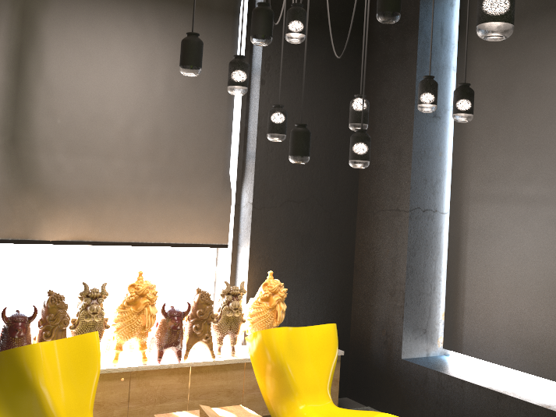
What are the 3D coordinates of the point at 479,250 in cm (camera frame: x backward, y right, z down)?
(-567, 163, 34)

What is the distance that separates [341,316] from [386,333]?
499 mm

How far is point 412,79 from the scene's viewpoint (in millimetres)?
5777

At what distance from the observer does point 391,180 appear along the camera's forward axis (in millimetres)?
5954

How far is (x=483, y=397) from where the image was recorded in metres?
5.05

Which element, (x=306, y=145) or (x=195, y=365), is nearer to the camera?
(x=306, y=145)

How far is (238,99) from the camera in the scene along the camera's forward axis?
19.5 ft

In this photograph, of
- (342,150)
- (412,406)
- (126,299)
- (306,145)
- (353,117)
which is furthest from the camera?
(342,150)

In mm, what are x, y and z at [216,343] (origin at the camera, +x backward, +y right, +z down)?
(-5267, -465, 1012)

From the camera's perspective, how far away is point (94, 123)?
5.22 metres

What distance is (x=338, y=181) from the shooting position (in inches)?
245

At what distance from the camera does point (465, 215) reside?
19.0 ft

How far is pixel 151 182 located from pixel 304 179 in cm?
135

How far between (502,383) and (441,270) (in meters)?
1.11

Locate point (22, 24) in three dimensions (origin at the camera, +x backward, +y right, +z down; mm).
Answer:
(-4890, -1857, -1335)

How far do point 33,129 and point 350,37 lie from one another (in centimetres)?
292

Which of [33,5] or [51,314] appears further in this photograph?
[33,5]

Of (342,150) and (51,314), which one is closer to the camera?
(51,314)

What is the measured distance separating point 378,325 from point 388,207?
1.01m

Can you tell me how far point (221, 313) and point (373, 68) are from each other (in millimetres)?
2623

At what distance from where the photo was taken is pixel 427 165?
5.85 metres

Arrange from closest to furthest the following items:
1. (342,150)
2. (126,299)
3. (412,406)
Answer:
(126,299) → (412,406) → (342,150)

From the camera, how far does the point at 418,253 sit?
19.1 feet
